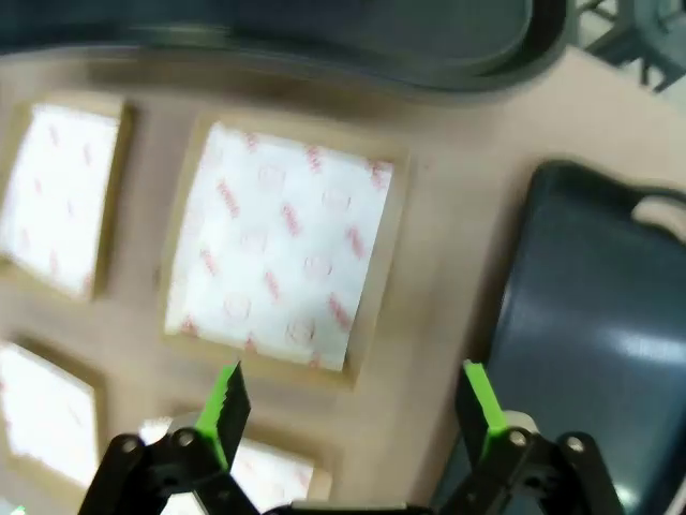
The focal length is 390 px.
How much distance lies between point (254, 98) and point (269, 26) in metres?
0.052

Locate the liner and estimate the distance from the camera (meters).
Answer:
(281,241), 0.250 meters

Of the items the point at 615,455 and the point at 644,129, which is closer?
the point at 644,129

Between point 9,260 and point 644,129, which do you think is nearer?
point 644,129

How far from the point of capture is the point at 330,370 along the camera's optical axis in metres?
0.256

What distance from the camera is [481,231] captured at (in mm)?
247

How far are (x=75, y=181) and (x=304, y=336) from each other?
0.709 feet

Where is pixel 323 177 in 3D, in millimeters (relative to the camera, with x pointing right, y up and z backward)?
(-13, 57, -246)

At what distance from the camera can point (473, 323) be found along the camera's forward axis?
25.2 centimetres

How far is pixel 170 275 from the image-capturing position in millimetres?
252

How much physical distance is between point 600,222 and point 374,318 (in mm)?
181

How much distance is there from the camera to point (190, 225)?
0.251 m

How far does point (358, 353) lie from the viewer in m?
0.254

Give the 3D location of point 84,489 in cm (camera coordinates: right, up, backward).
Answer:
(-25.5, -22.0, -27.5)

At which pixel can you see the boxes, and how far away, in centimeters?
(54, 205), 25.1 centimeters

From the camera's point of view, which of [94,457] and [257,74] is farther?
[94,457]

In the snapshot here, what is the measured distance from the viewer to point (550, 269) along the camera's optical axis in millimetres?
243

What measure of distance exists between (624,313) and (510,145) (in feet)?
0.517

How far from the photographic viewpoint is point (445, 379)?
0.256m
